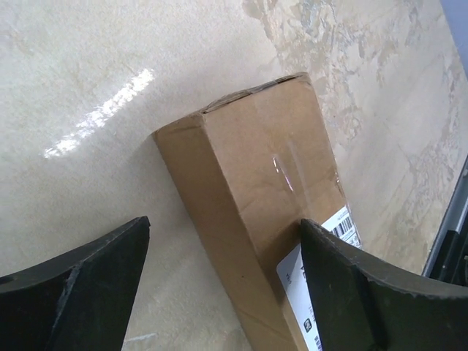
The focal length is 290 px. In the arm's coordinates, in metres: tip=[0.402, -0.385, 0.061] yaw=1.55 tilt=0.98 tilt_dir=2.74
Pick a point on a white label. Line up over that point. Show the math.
White label: pixel (289, 270)
Where the gripper would land: (222, 224)
Error right in the image ≈ 0.027 m
Error up in the image ≈ -0.021 m
Image right, in the arm's axes = (cos(yaw), sin(yaw)) = (cos(1.55), sin(1.55)) = (0.021, 1.000)
Image up, in the arm's axes = (-sin(yaw), cos(yaw)) = (-1.000, 0.021)
Move = error right × image right + error up × image up = 0.027 × (0.021, 1.000) + (-0.021) × (-1.000, 0.021) = (0.022, 0.027) m
Goal = tip + move = (0.402, -0.385) + (0.022, 0.027) = (0.424, -0.358) m
Length of the move = √(0.022² + 0.027²) = 0.035 m
Lined up to begin with (within 0.02 m)? 0.035 ≥ 0.02, so no
